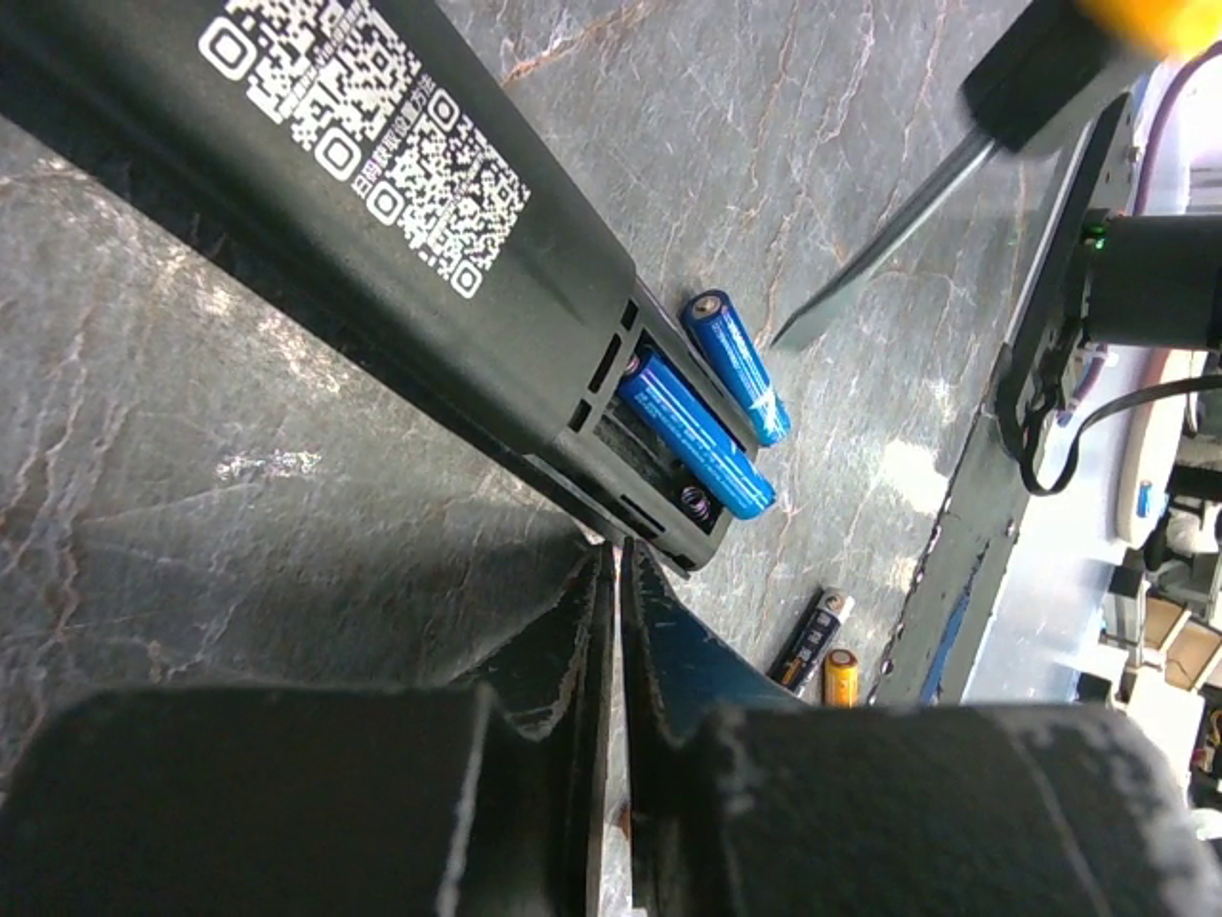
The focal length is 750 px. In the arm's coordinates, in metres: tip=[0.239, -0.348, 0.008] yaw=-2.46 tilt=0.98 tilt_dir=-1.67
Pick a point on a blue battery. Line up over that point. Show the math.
Blue battery: at (711, 319)
Going straight down, the gripper lands at: (598, 553)
Error right in the image ≈ 0.024 m
Error up in the image ≈ 0.045 m
Image right, in the arm's axes = (cos(yaw), sin(yaw)) = (cos(-2.46), sin(-2.46)) = (-0.777, -0.630)
Image up, in the arm's axes = (-sin(yaw), cos(yaw)) = (0.630, -0.777)
Move = error right * image right + error up * image up = 0.024 * (-0.777, -0.630) + 0.045 * (0.630, -0.777) = (0.010, -0.050) m
New position = tip + move = (0.239, -0.348) + (0.010, -0.050) = (0.249, -0.398) m
Distance to move = sqrt(0.010^2 + (-0.050)^2) = 0.051 m
Lined up already (within 0.02 m)? 0.051 >= 0.02, so no
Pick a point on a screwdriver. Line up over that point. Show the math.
Screwdriver: at (1066, 56)
Going straight down, the gripper lands at: (598, 553)
Error right in the image ≈ -0.008 m (measured parallel to the ground, though from here the point appears right of the landing spot)
Error up in the image ≈ 0.076 m
Image right, in the arm's axes = (cos(yaw), sin(yaw)) = (cos(-2.46), sin(-2.46)) = (-0.777, -0.630)
Image up, in the arm's axes = (-sin(yaw), cos(yaw)) = (0.630, -0.777)
Move = error right * image right + error up * image up = -0.008 * (-0.777, -0.630) + 0.076 * (0.630, -0.777) = (0.054, -0.054) m
New position = tip + move = (0.239, -0.348) + (0.054, -0.054) = (0.293, -0.402) m
Distance to move = sqrt(0.054^2 + (-0.054)^2) = 0.076 m
Lined up already (within 0.02 m)? 0.076 >= 0.02, so no
